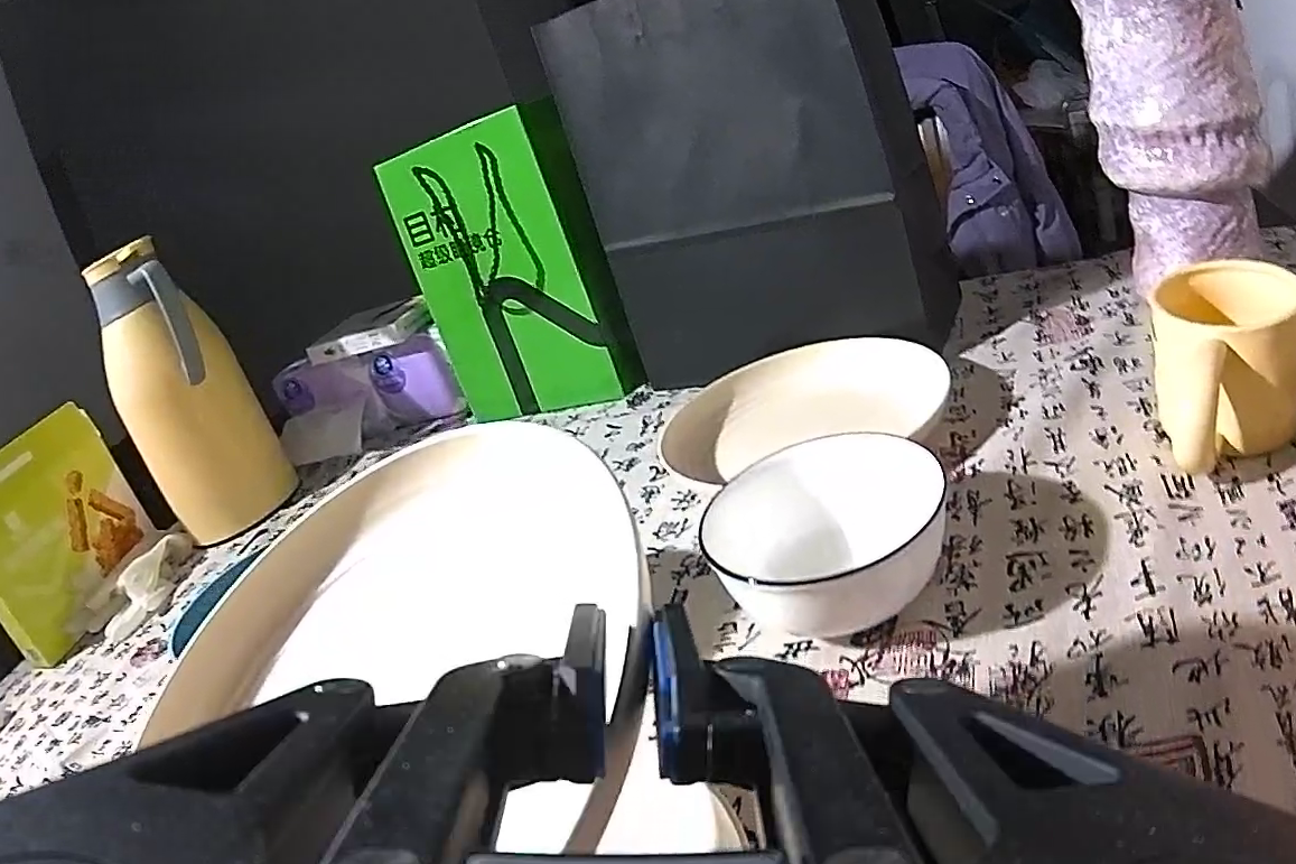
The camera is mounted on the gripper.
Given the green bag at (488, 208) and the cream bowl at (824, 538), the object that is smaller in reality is the cream bowl.
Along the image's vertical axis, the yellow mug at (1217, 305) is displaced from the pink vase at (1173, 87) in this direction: down.
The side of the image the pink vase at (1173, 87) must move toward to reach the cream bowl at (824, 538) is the left.
